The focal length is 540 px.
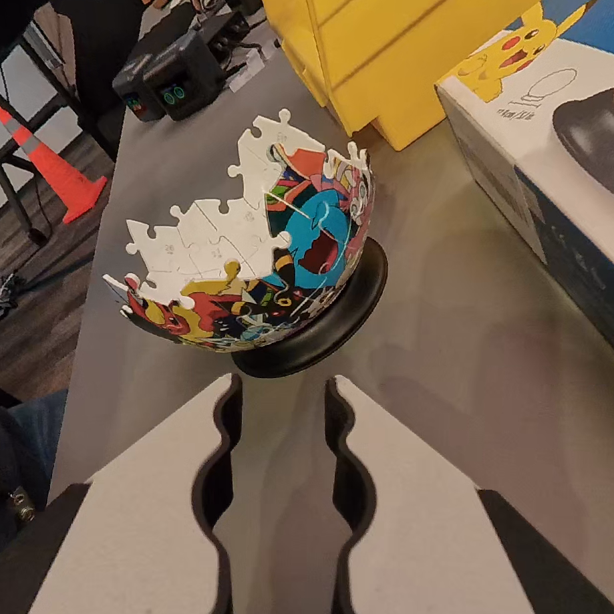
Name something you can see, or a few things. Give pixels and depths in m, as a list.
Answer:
- half-built puzzle ball (250, 258): 0.197 m

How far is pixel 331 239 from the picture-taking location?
20.6cm

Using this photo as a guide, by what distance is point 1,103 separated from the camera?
3.281 m

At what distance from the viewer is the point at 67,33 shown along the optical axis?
6.419 feet

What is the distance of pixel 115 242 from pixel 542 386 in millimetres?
435

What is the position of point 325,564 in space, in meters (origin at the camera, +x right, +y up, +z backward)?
(0.006, -0.088, -0.168)

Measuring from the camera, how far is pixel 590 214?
14.8 centimetres

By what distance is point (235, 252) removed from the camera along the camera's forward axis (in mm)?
203

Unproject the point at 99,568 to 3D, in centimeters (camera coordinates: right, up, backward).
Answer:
(-3.0, -3.8, -7.0)

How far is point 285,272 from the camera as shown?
0.201 meters

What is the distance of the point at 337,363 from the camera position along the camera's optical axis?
0.237 metres

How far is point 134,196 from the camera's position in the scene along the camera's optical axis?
597 millimetres
